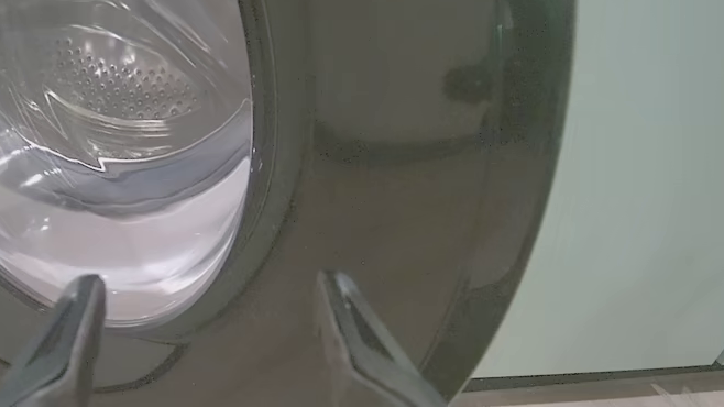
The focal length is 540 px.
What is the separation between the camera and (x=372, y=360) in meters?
0.086

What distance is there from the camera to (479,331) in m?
0.166

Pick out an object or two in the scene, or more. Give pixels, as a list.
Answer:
- door [405, 118]

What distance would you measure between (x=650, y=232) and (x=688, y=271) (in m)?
0.096

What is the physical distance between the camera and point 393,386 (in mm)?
80

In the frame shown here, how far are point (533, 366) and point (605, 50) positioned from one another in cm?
39.3

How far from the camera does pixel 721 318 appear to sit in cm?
76.8

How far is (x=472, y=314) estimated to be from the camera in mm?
163

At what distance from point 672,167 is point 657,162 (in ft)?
0.074

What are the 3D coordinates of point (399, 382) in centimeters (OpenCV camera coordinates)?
(0.5, 2.6, 8.1)

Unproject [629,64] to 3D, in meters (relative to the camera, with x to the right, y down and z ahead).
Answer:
(0.217, -0.115, 0.513)

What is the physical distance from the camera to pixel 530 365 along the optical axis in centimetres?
71.6

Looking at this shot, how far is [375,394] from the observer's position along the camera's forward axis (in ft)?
0.264

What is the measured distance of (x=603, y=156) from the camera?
0.561 meters

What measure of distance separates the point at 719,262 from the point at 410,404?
734 mm
